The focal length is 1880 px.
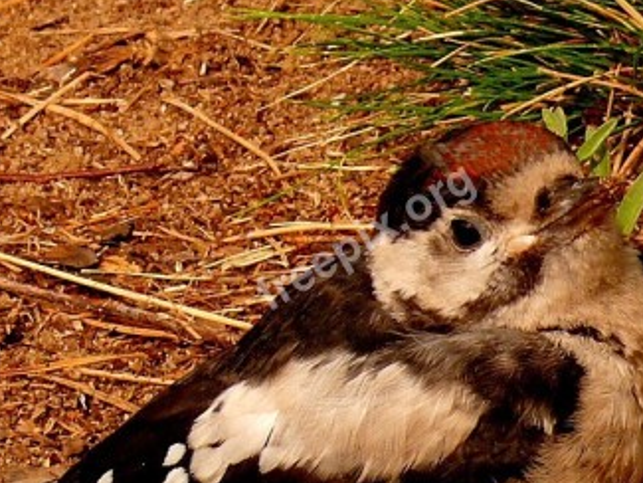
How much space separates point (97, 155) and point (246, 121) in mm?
428

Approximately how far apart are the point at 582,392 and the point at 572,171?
0.44 meters

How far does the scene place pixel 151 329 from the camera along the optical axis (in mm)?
4745

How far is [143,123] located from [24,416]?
116cm

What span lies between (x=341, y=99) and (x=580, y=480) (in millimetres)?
1869

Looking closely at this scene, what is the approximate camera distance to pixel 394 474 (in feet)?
12.0

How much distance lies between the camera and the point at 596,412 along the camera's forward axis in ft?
11.9

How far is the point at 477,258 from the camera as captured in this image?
150 inches

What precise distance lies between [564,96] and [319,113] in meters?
0.76

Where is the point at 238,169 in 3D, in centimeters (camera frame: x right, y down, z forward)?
(-23, -20, 518)

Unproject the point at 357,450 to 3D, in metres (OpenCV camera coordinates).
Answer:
(0.07, 0.41, 3.65)

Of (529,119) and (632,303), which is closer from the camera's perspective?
(632,303)

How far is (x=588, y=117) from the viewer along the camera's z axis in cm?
497

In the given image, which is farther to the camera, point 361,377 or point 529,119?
point 529,119

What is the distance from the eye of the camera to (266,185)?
5127 mm

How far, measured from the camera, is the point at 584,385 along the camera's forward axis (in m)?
3.64

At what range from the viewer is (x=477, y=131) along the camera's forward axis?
3751 millimetres

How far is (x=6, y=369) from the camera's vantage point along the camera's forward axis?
467 cm

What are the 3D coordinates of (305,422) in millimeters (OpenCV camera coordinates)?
(-31, 358, 3703)

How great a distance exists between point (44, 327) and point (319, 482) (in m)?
1.31
